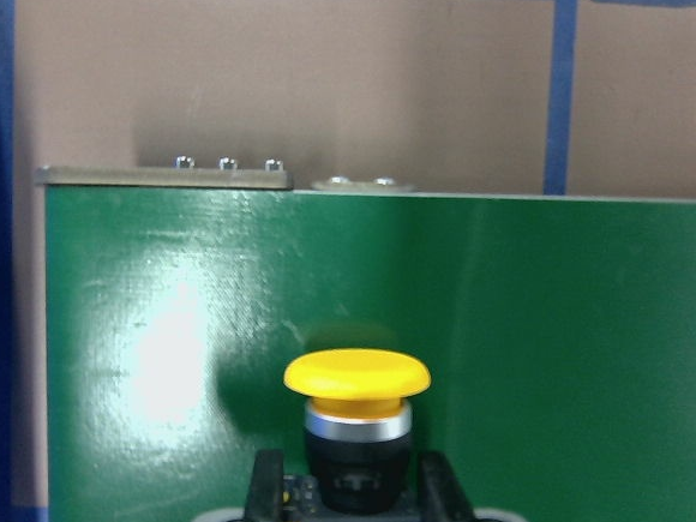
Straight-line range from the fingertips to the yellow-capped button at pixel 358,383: 29 mm.
